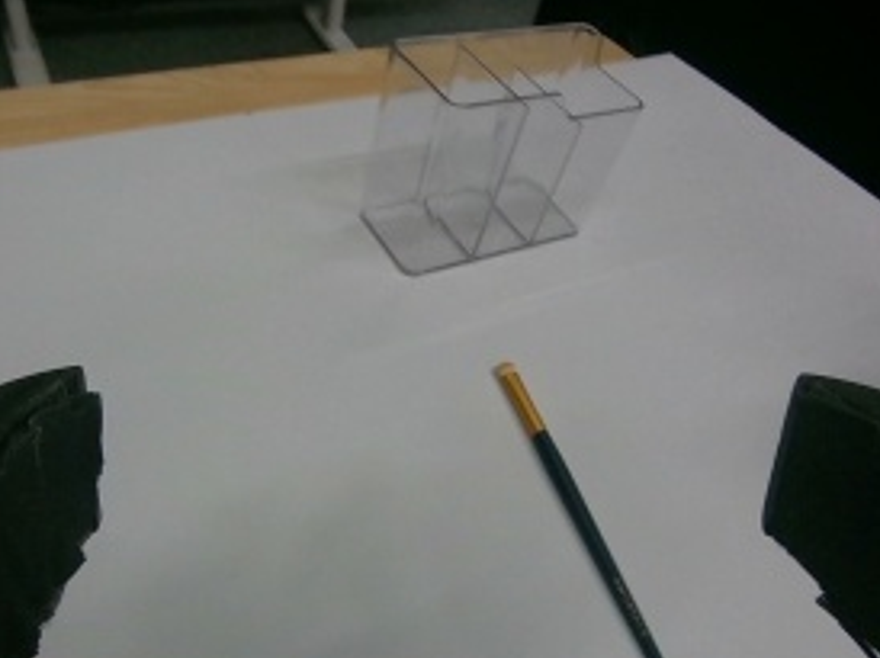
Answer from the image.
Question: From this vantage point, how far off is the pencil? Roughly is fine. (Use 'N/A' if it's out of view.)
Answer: 298 millimeters

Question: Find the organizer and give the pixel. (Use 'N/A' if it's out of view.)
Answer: (499, 146)

